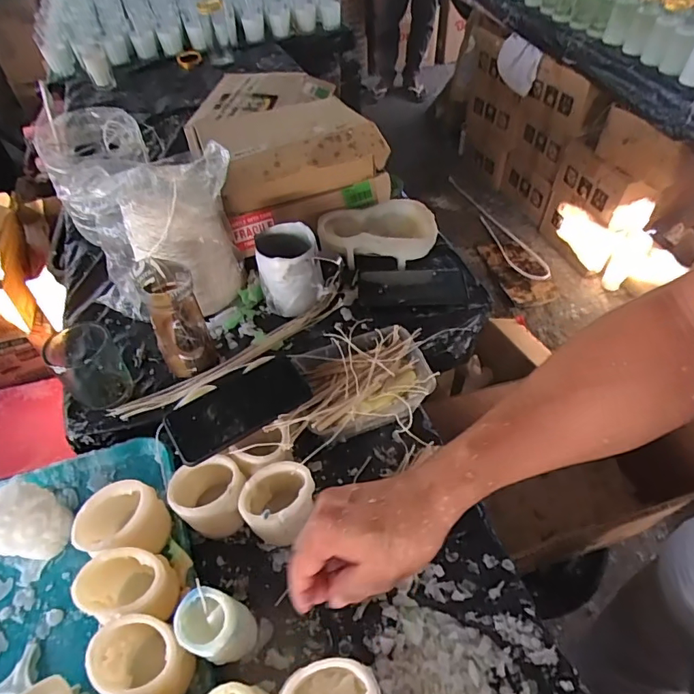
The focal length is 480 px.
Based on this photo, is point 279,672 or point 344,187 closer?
point 279,672

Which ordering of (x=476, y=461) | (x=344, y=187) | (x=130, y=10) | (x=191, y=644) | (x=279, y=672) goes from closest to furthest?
1. (x=476, y=461)
2. (x=191, y=644)
3. (x=279, y=672)
4. (x=344, y=187)
5. (x=130, y=10)

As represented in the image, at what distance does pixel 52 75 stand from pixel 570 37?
1496 mm

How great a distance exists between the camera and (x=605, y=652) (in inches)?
29.13

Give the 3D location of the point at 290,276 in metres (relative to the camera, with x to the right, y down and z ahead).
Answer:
(-0.074, -0.092, 0.627)

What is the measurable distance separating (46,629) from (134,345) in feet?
1.11

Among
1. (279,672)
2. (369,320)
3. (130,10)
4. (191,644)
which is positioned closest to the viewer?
(191,644)

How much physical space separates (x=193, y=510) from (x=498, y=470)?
0.31m

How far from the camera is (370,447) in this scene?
1.996ft

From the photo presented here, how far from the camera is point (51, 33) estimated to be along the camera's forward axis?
124.5cm

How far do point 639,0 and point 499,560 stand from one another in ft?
5.27

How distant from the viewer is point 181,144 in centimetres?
102.1

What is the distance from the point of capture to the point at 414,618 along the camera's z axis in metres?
0.48

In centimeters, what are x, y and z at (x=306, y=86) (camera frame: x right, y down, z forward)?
(-8.6, -55.0, 101.6)

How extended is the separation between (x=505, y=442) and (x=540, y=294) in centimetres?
150.9

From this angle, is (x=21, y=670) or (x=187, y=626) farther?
(x=21, y=670)

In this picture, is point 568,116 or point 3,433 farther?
point 568,116

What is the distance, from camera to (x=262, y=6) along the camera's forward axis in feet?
4.45

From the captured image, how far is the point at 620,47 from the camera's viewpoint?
4.608ft

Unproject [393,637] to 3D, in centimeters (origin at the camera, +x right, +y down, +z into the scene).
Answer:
(4.6, 28.8, 47.6)

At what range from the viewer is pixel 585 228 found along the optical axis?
1687 mm

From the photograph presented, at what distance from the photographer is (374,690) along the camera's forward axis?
372mm

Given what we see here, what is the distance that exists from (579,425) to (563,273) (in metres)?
1.60
